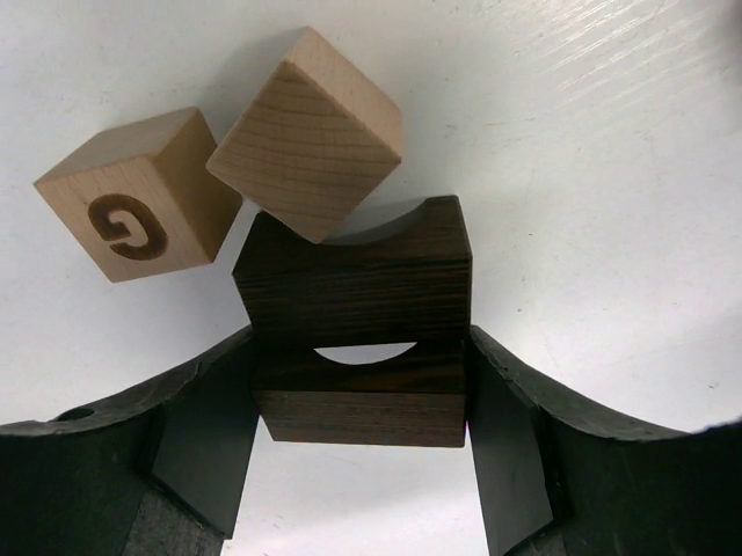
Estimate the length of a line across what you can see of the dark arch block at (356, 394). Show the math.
Actual size ≈ 5.6 cm
Opposite edges: (254, 394), (464, 394)
Size in the image = 464 - 254 = 210 px
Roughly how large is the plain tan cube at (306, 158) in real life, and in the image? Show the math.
Actual size ≈ 3.9 cm
Opposite edges: (268, 212), (364, 76)
Size in the image = √((364 - 268)² + (212 - 76)²) = 166 px
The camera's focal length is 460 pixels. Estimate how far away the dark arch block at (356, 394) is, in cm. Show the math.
Depth = focal length × actual size / size in the image = 460 × 5.6 / 210 = 12.3 cm
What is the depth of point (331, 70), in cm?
9.6
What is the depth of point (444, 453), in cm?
21.8
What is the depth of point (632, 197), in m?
0.129
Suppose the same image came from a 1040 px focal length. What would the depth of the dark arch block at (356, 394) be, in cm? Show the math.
Depth = focal length × actual size / size in the image = 1040 × 5.6 / 210 = 27.7 cm
